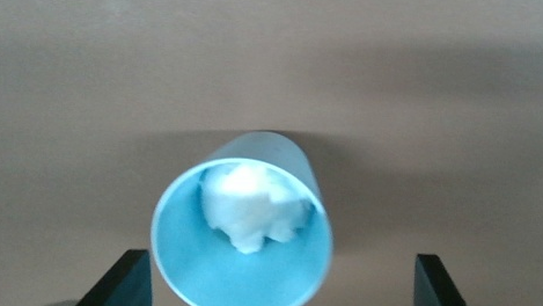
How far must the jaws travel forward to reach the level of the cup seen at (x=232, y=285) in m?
0.050 metres
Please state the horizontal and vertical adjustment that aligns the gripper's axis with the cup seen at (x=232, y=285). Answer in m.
0.028 metres to the left, 0.028 metres down
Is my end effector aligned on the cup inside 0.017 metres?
no
